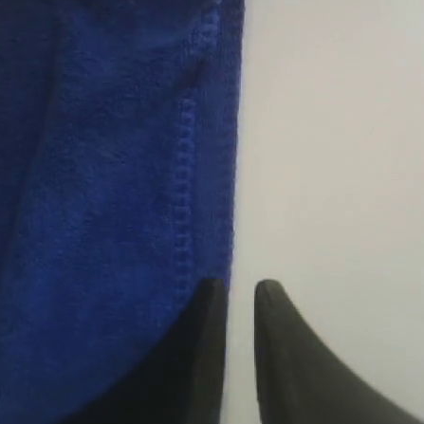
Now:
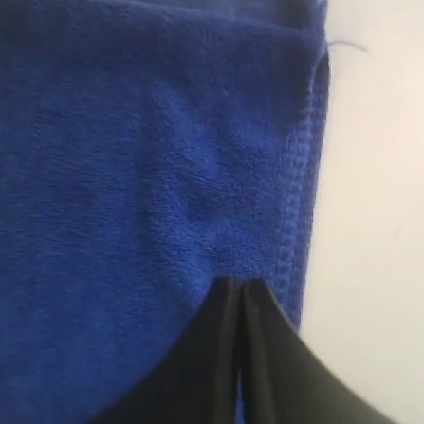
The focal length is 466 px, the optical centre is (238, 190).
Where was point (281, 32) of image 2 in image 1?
out of view
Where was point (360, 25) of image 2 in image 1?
out of view
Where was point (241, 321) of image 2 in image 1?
on the gripper
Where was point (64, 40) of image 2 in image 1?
out of view
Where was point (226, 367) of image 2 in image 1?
on the gripper
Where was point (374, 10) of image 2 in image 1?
out of view
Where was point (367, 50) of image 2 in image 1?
out of view
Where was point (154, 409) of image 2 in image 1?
on the gripper
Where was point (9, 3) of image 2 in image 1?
out of view
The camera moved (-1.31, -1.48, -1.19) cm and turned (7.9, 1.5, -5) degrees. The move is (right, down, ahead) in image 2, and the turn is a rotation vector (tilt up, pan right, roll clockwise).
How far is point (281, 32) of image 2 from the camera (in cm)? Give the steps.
Same point in image 1: out of view, so can't triangulate
Depth ≈ 18.8 cm
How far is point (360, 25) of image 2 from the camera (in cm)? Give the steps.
Same point in image 1: out of view, so can't triangulate
Depth ≈ 19.3 cm
